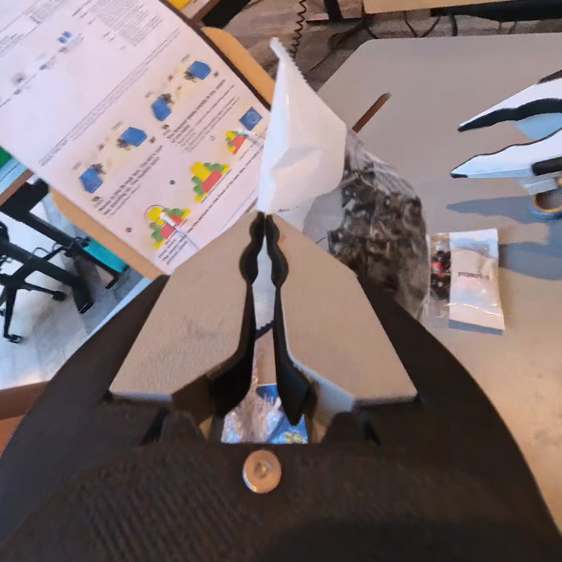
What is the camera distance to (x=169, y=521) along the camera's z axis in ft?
0.158

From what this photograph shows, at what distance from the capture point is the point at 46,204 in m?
2.937

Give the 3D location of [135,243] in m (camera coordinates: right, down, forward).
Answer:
(-0.197, -0.054, 0.420)

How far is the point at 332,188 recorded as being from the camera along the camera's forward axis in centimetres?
14.5

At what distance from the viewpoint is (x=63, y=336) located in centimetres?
182.2

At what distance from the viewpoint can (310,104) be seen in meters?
0.130

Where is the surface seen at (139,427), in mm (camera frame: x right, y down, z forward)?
(-26, 26, 61)

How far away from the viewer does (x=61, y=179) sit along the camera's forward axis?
1.232 feet

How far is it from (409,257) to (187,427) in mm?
154

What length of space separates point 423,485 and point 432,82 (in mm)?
641

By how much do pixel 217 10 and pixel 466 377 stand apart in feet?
6.163

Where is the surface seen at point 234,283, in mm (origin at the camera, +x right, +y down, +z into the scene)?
(-14, 0, 93)

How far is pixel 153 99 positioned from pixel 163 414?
0.456 meters

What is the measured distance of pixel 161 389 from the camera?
0.067 metres

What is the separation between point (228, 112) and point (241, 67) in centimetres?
7.0

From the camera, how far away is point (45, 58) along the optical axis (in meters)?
0.369

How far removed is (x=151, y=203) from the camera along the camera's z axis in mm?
420

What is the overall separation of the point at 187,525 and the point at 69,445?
0.088 feet
